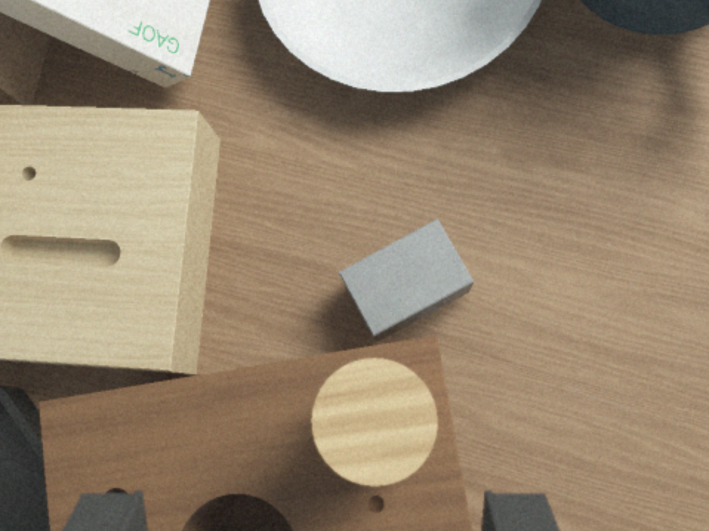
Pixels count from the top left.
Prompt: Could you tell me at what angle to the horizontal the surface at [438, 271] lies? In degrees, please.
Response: 0

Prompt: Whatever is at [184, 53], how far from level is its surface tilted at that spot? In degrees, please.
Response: 45

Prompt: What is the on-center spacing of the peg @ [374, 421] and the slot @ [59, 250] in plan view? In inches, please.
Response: 6

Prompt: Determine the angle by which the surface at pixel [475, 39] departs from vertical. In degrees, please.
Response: 54

